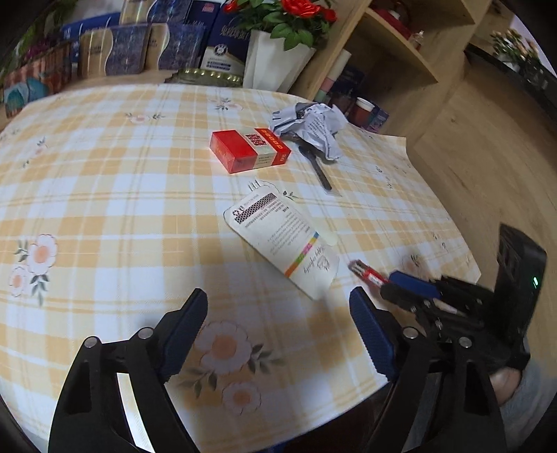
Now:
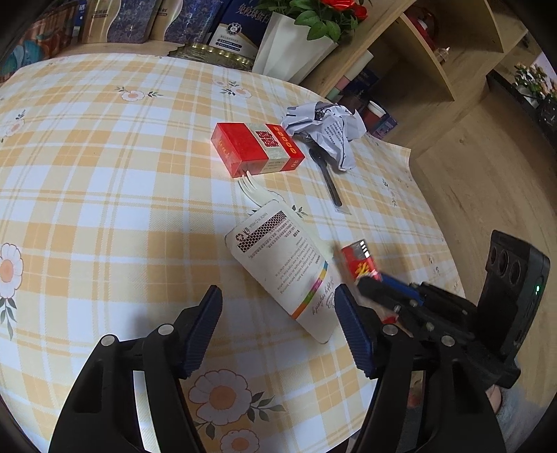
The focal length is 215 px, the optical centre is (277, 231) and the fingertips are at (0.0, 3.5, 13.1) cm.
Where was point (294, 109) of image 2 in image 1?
[278, 113]
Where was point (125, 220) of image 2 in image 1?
[144, 209]
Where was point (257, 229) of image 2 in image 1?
[251, 206]
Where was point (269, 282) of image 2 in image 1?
[263, 246]
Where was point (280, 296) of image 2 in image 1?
[273, 257]
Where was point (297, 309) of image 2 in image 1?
[289, 268]
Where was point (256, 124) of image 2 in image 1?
[246, 130]
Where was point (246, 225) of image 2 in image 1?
[241, 204]
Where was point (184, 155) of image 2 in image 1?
[188, 160]
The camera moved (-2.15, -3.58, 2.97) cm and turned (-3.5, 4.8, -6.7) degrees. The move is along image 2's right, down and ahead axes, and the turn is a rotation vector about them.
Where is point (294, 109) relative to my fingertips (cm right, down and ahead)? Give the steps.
Match in image 1: (278, 113)
Lens distortion: noticeable, but triangulation still works here
Without the rotation = (278, 113) rotated by (3.5, -4.8, 6.7) degrees = (275, 95)
Disparity in x = 275 - 294 = -19 px
Pixels from centre = 275 - 277 = -2 px
Depth = (focal length * move right - pixels from centre * move ahead) / disparity = (215 * (-2.15) - (-2) * 2.97) / (-19) = (-462.25 - (-5.94)) / (-19) = -456.31 / (-19) = 24.0 cm
Right of the camera ≈ 2.2 cm
Down from the camera ≈ -15.4 cm
From the fingertips = (right, down, depth) - fingertips = (2.2, -15.4, 24.0) - (0.0, 3.5, 13.1) = (2.2, -18.9, 10.9) cm
If I closed now, would that point be between the fingertips? no
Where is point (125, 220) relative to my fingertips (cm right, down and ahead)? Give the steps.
Match in image 1: (144, 209)
Lens distortion: too large to triangulate
Estimated depth ≈ 12.0 cm
Right of the camera ≈ -10.3 cm
Down from the camera ≈ -0.8 cm
From the fingertips = (right, down, depth) - fingertips = (-10.3, -0.8, 12.0) - (0.0, 3.5, 13.1) = (-10.3, -4.3, -1.1) cm
If I closed now, would that point be between the fingertips? no
